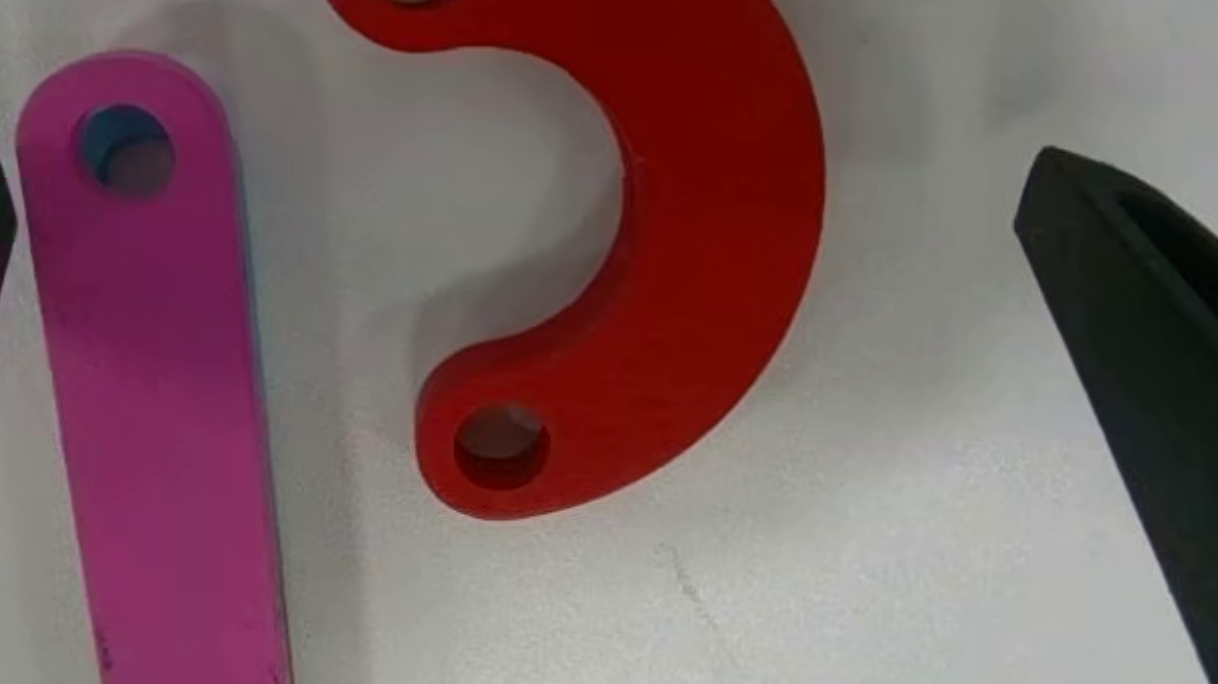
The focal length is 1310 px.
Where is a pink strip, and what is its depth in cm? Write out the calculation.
Pixel: (168, 481)
Edges: (73, 515), (272, 492)
Size in the image = √((272 − 73)² + (515 − 492)²) = 200 px
Real size ≈ 2.0 cm
Distance from the camera = focal length × real size / size in the image = 1310 × 2.0 / 200 = 13.1 cm
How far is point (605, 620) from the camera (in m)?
0.148
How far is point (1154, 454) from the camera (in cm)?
9.8
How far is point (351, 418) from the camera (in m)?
0.140
